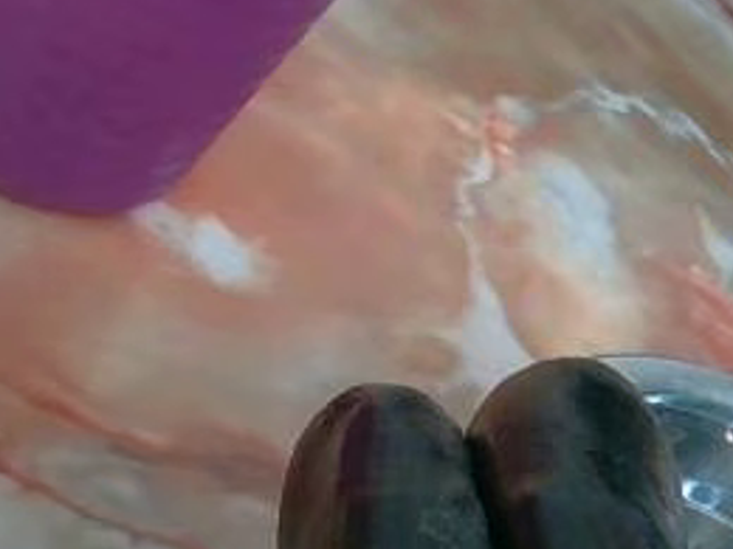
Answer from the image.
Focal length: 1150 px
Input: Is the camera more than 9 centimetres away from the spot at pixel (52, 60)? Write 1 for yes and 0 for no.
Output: 1
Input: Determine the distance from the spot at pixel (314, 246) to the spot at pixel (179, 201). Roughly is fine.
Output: 3 centimetres
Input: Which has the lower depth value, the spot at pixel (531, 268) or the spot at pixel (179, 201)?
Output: the spot at pixel (179, 201)
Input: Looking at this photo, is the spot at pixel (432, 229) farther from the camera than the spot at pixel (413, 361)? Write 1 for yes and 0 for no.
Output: 1
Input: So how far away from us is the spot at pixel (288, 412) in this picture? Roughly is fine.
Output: 18 centimetres
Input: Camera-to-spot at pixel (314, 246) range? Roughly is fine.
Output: 22 centimetres
